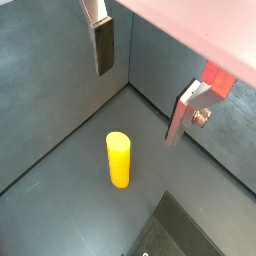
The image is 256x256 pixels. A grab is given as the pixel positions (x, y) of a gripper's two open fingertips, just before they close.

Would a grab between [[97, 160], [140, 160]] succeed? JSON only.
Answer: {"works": true}

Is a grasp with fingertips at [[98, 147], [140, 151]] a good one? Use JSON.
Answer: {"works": true}

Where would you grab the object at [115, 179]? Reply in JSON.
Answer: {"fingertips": [[103, 166], [133, 149]]}

